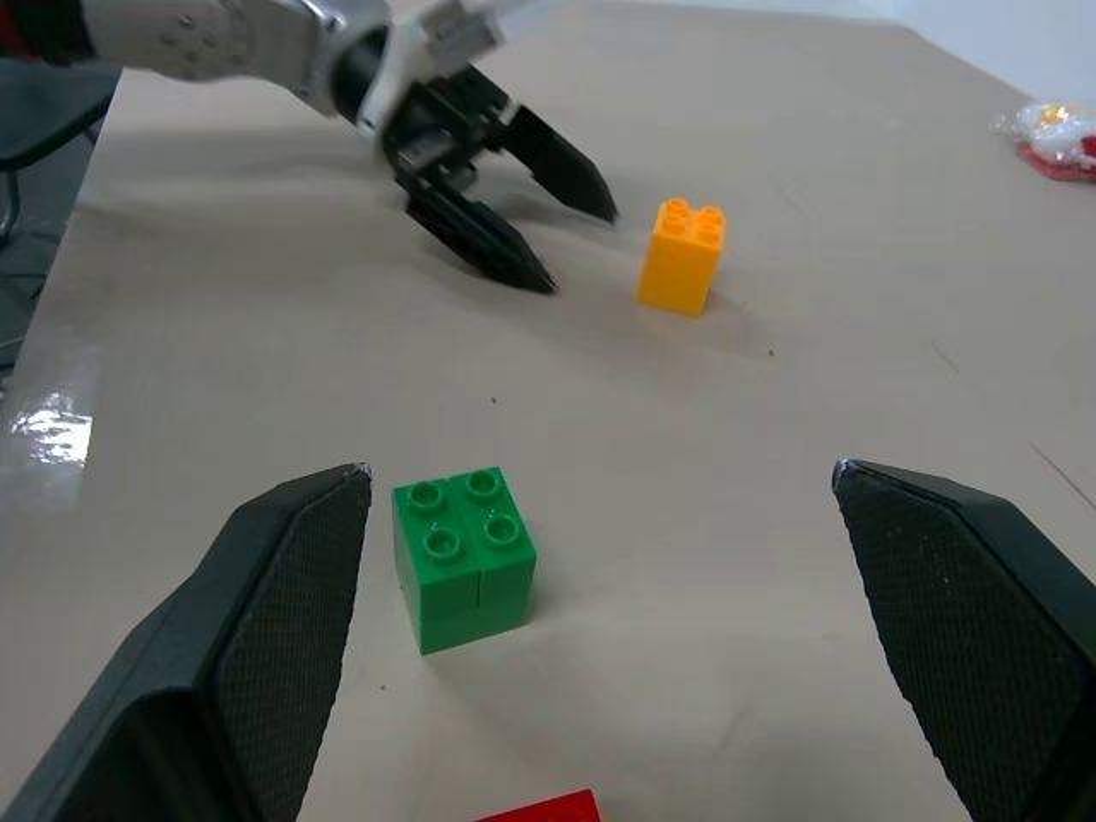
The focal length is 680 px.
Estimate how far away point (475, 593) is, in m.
0.164
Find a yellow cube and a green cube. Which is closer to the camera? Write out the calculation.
Yellow cube: pixel (687, 238), depth ≈ 28.5 cm
Green cube: pixel (466, 555), depth ≈ 15.8 cm
Compare the depths: 15.8 < 28.5
Answer: green cube
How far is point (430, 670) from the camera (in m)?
0.178
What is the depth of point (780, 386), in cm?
28.1
